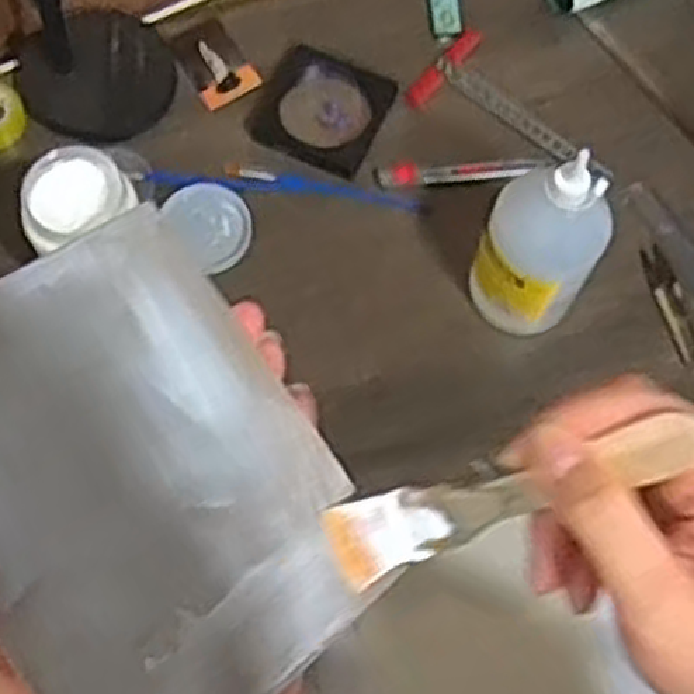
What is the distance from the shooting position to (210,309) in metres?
0.401

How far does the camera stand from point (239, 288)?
2.762 ft

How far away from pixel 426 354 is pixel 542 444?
48.1 cm

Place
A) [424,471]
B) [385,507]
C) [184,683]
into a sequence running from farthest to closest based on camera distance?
[424,471] → [385,507] → [184,683]

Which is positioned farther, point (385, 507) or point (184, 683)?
point (385, 507)

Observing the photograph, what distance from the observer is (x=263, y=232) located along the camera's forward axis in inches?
33.61

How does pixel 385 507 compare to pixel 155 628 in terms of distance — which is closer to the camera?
pixel 155 628

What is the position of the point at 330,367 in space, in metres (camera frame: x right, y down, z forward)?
(-0.012, 0.015, 0.826)

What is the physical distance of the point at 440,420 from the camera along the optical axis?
81.1 cm

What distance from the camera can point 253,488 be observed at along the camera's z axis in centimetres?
38.5

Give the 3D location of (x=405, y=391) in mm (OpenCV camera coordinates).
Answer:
(43, 32, 818)

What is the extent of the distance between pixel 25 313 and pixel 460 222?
535 millimetres

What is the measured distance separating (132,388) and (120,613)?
7.4cm

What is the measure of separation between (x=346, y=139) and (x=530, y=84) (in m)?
0.171

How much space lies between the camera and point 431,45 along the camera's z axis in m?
0.914

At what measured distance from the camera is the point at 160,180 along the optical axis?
857 millimetres

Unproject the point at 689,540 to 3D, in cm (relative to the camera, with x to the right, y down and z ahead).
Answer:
(9.9, 5.6, 33.0)

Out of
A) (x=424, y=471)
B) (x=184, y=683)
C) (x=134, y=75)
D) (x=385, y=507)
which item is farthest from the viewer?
(x=134, y=75)

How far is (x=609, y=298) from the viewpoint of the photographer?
82.1 centimetres

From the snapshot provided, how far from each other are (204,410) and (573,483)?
128 millimetres

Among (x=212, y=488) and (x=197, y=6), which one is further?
(x=197, y=6)

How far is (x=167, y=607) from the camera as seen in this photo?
1.169 feet

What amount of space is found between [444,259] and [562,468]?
20.57 inches
